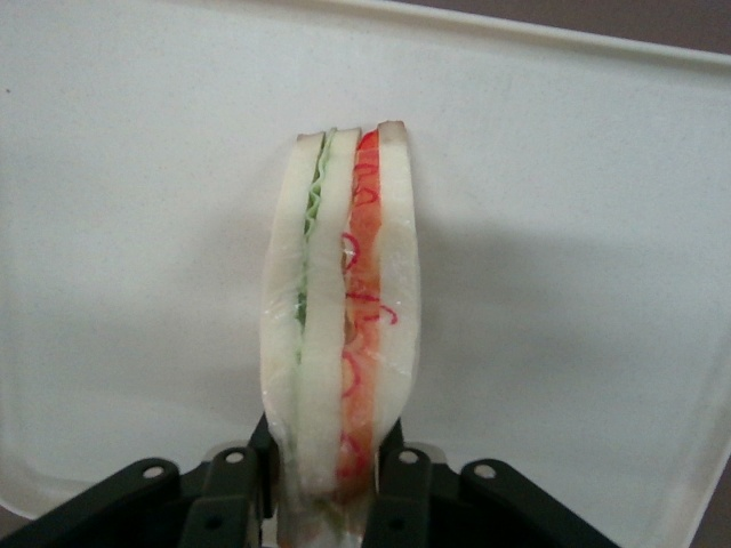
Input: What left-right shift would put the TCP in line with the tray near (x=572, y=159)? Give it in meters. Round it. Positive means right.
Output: 0.10
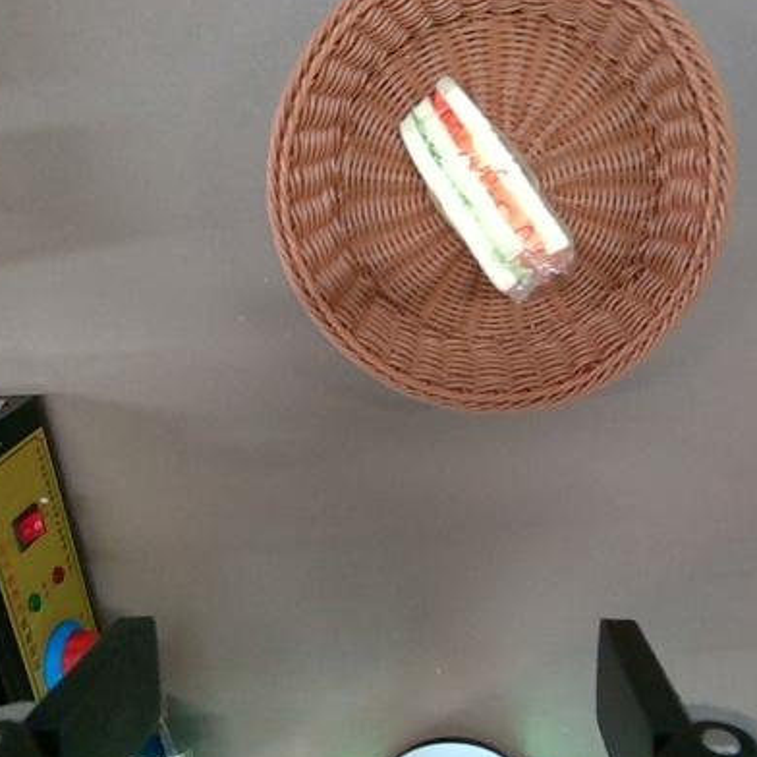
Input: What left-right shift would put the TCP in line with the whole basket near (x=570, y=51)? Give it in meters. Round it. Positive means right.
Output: 0.10
